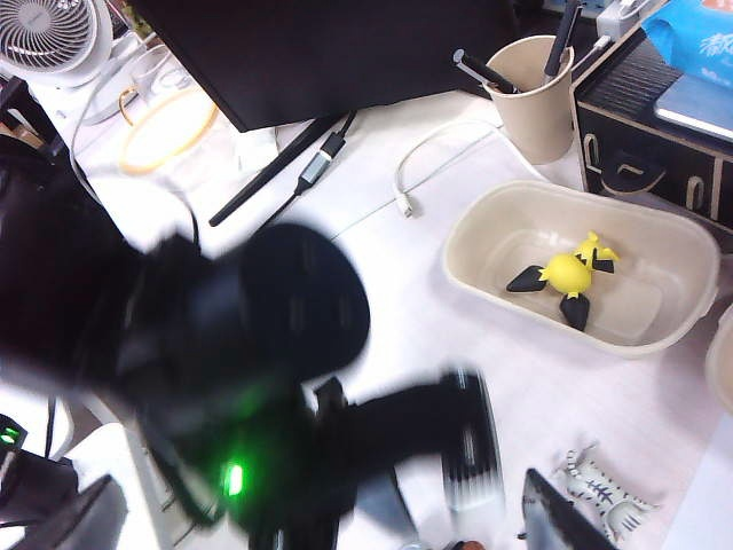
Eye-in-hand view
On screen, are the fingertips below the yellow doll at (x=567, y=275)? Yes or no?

yes

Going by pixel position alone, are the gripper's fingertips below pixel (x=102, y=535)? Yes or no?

no

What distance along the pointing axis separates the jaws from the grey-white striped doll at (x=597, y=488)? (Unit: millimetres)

146

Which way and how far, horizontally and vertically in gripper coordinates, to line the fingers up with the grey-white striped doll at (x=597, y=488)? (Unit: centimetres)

14.4 to the right and 19.9 down

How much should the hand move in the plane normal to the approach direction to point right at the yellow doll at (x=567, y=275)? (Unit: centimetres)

15.0 to the right and 12.6 down

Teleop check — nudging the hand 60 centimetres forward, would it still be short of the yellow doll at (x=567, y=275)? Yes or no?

no

